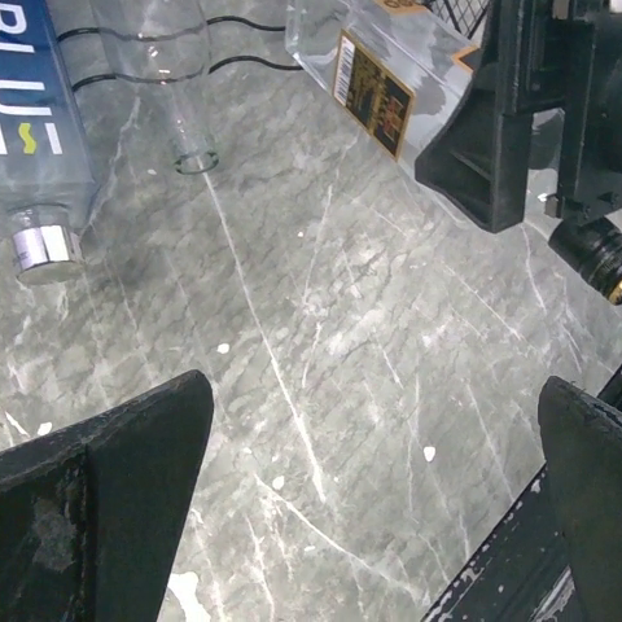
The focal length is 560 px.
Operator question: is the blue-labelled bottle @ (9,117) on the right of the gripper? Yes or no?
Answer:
No.
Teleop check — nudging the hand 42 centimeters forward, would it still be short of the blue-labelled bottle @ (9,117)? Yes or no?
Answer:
No.
